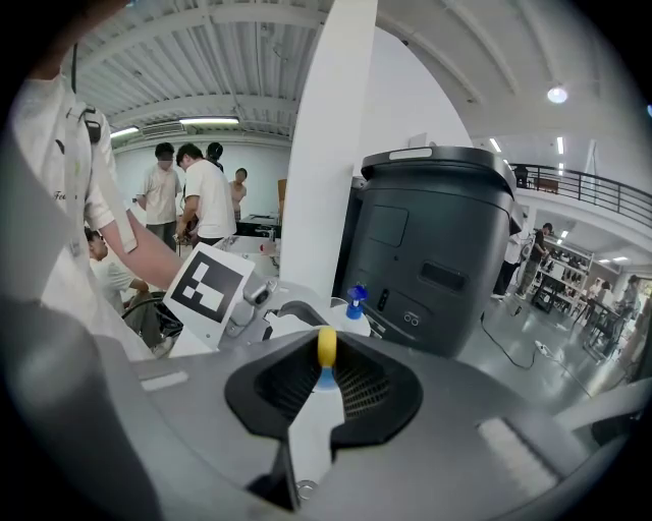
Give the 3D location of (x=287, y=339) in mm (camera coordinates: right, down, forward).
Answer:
(-27, 56, 91)

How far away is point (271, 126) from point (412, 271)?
3802 mm

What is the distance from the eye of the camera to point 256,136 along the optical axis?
107.03 inches

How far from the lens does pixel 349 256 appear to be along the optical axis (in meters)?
0.69

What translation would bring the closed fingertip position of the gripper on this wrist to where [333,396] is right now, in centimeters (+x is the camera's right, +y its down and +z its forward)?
(1.7, 23.9, 14.1)

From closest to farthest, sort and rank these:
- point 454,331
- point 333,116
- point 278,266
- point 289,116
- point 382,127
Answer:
point 454,331, point 333,116, point 278,266, point 382,127, point 289,116

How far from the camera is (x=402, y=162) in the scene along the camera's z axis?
14.42 inches

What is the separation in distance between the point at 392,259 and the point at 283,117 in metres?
3.35

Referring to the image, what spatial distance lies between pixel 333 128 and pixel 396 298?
63.1 cm

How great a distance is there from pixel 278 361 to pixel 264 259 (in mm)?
888

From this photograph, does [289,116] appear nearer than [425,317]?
No

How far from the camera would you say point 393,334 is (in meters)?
0.46

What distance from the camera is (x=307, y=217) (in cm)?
55.6

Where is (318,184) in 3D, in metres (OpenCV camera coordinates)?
(-0.038, -0.251, 0.526)

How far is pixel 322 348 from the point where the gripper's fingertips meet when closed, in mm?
17

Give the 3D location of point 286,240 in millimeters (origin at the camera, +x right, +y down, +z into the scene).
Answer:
(-157, -50, 561)

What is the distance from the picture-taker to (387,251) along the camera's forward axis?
489 mm

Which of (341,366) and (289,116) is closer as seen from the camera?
(341,366)

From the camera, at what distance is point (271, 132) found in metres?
2.83

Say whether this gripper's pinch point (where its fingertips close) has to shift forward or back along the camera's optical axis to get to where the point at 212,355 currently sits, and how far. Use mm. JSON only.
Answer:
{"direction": "back", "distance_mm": 55}

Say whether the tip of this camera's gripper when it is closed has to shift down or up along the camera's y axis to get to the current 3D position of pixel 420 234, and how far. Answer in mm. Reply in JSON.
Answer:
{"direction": "up", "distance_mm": 108}

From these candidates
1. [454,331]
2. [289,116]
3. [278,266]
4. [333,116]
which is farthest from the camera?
[289,116]

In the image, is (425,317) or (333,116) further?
(333,116)

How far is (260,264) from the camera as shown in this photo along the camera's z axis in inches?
34.50

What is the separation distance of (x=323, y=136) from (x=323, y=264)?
49.2cm

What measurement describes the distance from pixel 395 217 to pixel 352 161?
27.8cm

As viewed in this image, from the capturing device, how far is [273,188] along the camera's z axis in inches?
124.25
